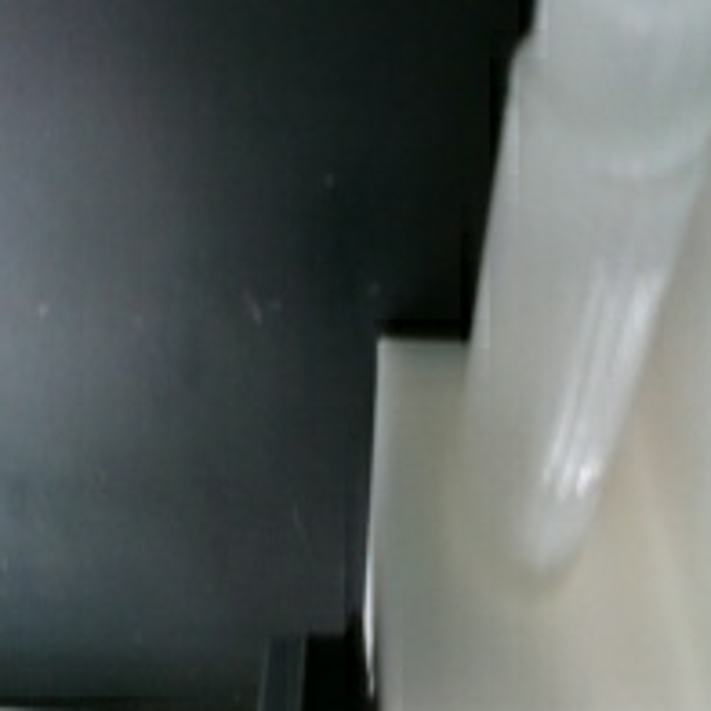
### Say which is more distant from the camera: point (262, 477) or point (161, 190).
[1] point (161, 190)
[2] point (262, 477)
[2]

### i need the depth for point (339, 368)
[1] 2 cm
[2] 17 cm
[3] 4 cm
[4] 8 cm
[4]

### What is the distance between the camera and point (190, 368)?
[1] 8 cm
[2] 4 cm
[1]

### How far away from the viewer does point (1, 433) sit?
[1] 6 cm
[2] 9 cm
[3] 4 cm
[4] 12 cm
[2]

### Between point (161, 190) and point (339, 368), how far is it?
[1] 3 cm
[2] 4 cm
[1]

